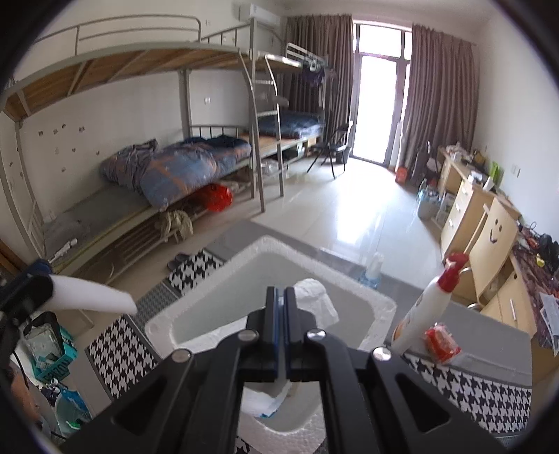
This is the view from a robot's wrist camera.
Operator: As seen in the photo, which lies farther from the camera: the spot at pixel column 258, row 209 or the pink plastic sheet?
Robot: No pink plastic sheet visible.
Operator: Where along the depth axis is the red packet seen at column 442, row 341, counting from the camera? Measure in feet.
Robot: 0.9 ft.
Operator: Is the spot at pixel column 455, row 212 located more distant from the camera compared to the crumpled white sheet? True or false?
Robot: True.
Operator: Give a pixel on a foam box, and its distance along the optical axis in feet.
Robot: column 233, row 279, 0.7 ft
